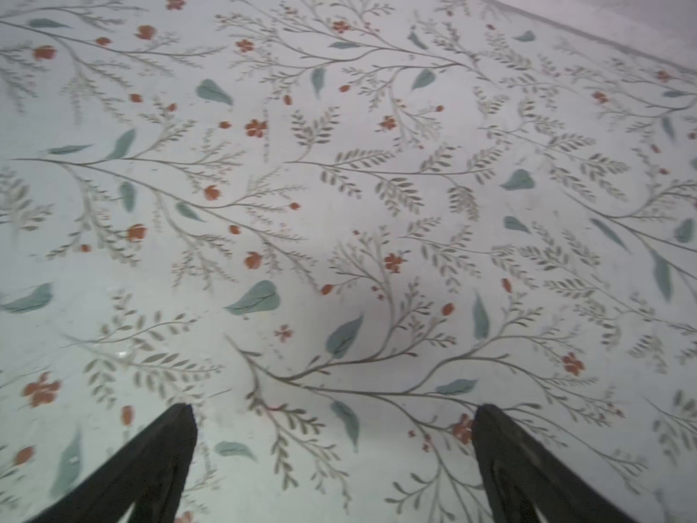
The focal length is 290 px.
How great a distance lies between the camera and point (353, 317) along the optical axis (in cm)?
19.3

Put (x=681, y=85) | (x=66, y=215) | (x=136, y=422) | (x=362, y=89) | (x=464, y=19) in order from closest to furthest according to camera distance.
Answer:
(x=136, y=422) < (x=66, y=215) < (x=362, y=89) < (x=464, y=19) < (x=681, y=85)

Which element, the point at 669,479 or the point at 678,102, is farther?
the point at 678,102

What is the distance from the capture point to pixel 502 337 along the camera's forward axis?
206mm

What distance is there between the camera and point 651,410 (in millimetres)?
208

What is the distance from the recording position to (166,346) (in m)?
0.17

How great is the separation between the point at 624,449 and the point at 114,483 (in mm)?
273

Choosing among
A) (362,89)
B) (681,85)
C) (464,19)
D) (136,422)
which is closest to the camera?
(136,422)

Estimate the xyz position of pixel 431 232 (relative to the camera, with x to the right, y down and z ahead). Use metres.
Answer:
(0.061, -0.020, 0.220)

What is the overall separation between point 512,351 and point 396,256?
98mm

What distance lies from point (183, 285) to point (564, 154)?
322mm

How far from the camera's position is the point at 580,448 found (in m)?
0.19

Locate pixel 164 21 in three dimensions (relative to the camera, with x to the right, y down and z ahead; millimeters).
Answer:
(-157, -192, 236)

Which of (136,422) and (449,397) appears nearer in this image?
(136,422)

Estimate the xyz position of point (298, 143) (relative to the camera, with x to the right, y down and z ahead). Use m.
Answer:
(-0.039, -0.086, 0.223)

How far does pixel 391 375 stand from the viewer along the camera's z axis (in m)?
0.19

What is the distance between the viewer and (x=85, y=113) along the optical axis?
0.662 feet

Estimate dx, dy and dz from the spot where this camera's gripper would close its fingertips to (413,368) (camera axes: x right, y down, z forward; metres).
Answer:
(0.046, 0.015, 0.095)

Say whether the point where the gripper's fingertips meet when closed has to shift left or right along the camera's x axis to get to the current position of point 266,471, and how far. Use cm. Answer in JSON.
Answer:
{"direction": "left", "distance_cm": 4.0}

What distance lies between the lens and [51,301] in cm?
16.5

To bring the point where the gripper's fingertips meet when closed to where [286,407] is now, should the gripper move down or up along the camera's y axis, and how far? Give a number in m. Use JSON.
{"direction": "down", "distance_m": 0.032}

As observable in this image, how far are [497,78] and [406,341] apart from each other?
0.819 feet

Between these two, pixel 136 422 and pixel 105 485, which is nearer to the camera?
pixel 105 485

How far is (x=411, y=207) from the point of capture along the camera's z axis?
0.732ft

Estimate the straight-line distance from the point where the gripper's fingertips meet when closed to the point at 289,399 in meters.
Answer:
0.09

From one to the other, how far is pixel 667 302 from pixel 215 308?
332 mm

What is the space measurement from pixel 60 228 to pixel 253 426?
16.9 centimetres
